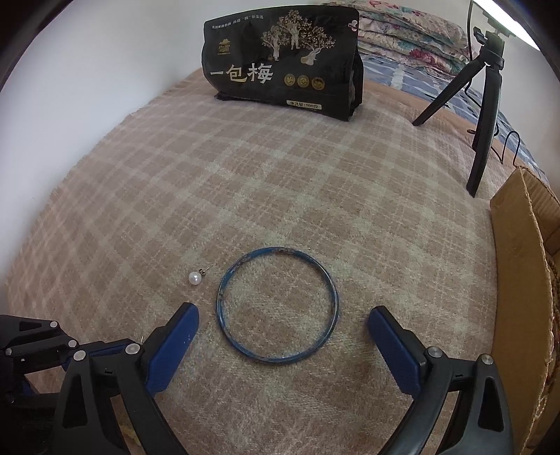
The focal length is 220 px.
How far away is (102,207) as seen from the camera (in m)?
0.176

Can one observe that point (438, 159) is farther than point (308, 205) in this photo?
Yes

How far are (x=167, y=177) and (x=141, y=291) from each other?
0.116m

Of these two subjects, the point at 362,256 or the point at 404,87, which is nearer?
the point at 362,256

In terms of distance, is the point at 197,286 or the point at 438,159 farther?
the point at 438,159

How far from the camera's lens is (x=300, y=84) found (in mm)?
208

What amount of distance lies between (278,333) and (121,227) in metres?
0.165

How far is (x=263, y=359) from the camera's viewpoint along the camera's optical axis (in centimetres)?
10.2

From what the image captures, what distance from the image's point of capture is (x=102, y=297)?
0.126 m

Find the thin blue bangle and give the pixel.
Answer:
(277, 305)

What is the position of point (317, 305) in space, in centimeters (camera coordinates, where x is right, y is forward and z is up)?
(2.0, 11.8, -3.6)

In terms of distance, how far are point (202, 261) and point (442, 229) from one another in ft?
0.603

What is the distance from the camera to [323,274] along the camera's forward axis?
0.127m

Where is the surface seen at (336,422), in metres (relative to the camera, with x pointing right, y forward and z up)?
(0.029, 0.082, -0.096)

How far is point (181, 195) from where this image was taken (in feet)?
0.559

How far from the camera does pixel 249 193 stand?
165mm

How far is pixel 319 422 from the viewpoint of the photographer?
83 millimetres

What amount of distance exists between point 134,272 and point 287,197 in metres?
0.131
